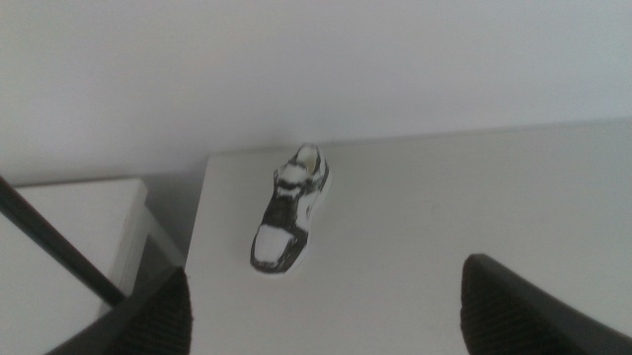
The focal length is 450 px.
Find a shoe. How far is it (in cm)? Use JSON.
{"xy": [289, 222], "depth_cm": 47.9}
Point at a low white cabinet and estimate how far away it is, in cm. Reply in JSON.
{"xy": [99, 225], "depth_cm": 58.3}
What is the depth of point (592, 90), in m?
0.55
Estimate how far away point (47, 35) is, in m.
0.49
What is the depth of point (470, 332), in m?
0.12
